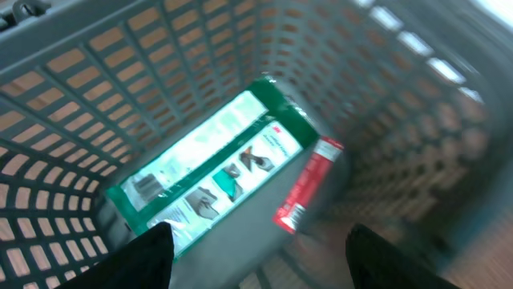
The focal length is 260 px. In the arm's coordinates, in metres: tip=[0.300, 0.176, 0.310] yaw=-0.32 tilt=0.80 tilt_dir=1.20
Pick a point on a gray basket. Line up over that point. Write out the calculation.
Gray basket: pixel (122, 68)
Spot straight below the gripper: (245, 236)
Error right in the image ≈ -0.126 m
Error up in the image ≈ 0.151 m
Image right, in the arm's axes = (cos(yaw), sin(yaw)) = (cos(-0.32), sin(-0.32)) = (0.949, -0.315)
Image up, in the arm's axes = (-sin(yaw), cos(yaw)) = (0.315, 0.949)
Move = error right × image right + error up × image up = -0.126 × (0.949, -0.315) + 0.151 × (0.315, 0.949) = (-0.072, 0.183) m
Target = tip + move = (0.300, 0.176) + (-0.072, 0.183) = (0.228, 0.359) m
Length of the move = √((-0.072)² + 0.183²) = 0.197 m
Lined up to begin with (within 0.02 m)? 0.197 ≥ 0.02, so no
